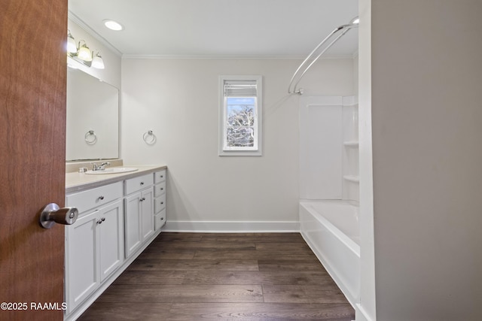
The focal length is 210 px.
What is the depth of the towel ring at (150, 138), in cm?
272.7
